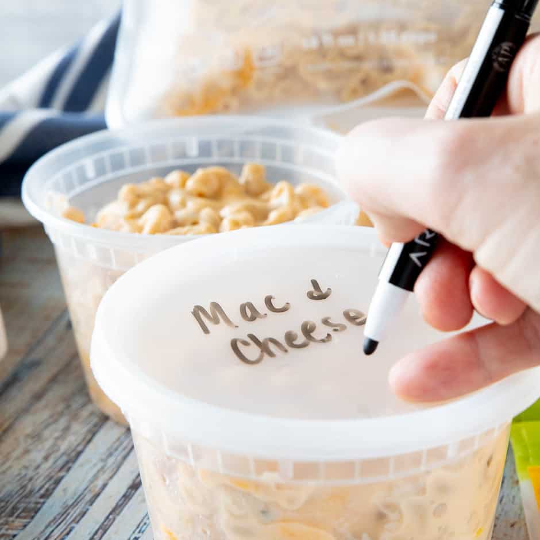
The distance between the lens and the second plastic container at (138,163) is 20.4 inches.
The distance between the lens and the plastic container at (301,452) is 12.2 inches.
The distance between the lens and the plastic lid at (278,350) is 13.8 inches.
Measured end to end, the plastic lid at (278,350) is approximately 4.3 inches.
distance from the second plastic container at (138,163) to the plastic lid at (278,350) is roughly 7.3 inches
